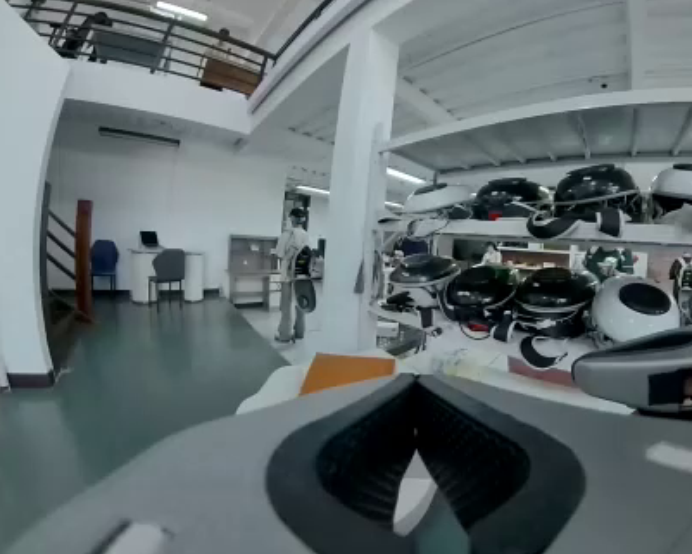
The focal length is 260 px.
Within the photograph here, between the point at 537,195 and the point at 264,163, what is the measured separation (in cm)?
450.6

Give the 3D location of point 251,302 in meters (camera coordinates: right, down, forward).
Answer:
(-1.660, 0.458, 4.625)

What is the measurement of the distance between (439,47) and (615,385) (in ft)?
7.46

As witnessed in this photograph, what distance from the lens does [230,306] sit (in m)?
3.89

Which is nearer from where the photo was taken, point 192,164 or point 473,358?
point 473,358

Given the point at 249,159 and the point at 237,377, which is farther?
the point at 249,159

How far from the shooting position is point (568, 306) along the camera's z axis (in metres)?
0.71

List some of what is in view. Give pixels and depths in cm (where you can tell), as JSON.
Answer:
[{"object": "railed mezzanine", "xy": [132, 28]}, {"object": "distant standing person", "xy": [292, 275]}, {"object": "white pillar", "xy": [359, 194], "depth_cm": 131.8}]

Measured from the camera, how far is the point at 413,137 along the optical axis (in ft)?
3.48

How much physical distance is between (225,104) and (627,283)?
3.96 m

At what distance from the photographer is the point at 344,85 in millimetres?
1334

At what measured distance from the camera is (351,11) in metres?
1.26

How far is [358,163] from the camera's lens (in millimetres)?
1278

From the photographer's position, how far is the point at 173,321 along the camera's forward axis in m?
2.93

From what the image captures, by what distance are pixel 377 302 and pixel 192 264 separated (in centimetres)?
337.6

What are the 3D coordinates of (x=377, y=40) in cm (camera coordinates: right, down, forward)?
(10.8, -139.2, 118.9)

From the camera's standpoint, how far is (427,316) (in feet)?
3.30

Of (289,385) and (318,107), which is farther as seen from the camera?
(318,107)
